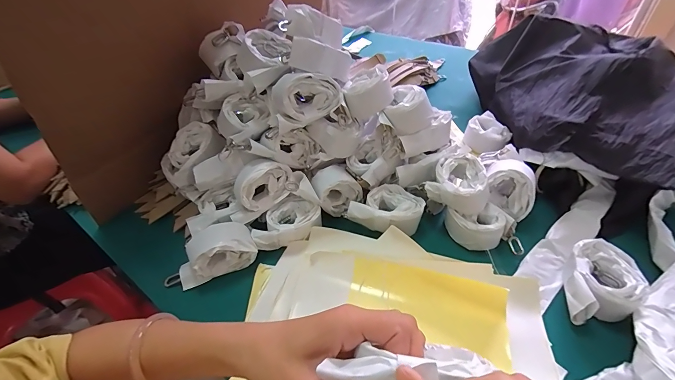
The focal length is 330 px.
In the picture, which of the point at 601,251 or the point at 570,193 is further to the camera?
the point at 570,193

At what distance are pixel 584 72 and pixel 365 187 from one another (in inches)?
19.40

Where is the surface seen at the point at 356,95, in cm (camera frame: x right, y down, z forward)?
(2.9, -14.5, 50.1)

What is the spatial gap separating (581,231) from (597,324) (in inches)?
5.91

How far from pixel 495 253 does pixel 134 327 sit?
480mm

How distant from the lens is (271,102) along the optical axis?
0.529 meters

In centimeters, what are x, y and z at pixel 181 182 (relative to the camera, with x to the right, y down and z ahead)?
(-26.9, -1.3, 56.2)

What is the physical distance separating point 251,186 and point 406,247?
254 millimetres

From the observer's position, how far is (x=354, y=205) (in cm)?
52.1

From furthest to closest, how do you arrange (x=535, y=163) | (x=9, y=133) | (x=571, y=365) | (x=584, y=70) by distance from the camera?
(x=9, y=133)
(x=584, y=70)
(x=535, y=163)
(x=571, y=365)

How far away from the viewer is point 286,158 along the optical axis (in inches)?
21.30

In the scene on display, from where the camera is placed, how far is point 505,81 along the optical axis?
76.2 centimetres

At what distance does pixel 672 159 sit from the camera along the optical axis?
1.621ft

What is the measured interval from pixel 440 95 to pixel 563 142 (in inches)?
16.89

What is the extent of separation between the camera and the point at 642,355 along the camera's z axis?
35.2 centimetres

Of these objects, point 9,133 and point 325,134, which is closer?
point 325,134

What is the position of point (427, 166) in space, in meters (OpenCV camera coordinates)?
(0.149, -0.039, 0.544)

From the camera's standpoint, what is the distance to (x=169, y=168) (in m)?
0.612

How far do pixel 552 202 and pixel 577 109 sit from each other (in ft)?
0.585

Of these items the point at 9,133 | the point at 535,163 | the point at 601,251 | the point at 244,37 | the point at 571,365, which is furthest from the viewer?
the point at 9,133

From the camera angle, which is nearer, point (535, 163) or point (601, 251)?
point (601, 251)

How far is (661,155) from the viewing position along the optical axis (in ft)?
1.638

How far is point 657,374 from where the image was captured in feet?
1.079
